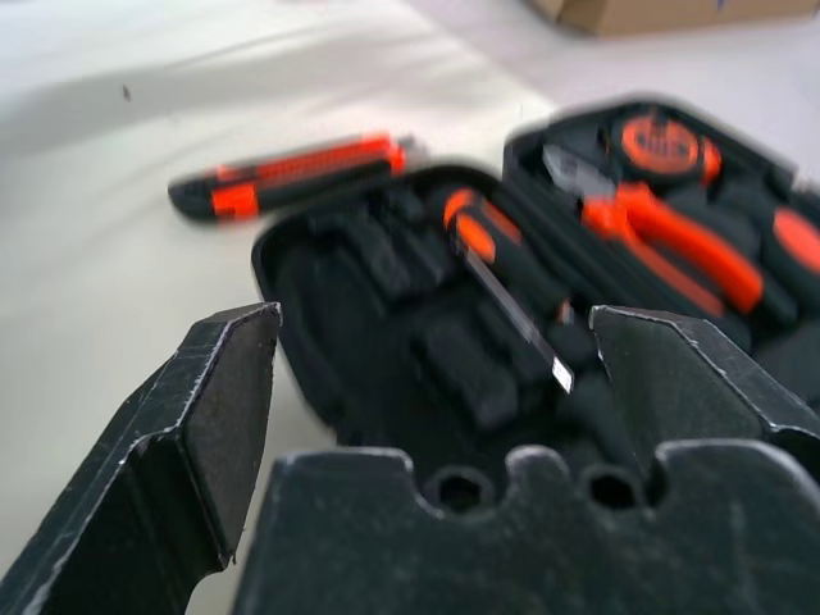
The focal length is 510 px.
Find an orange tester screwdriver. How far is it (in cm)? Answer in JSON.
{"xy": [624, 214], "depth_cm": 25.7}
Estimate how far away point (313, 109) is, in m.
0.354
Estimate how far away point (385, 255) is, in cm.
24.3
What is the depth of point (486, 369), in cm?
20.4
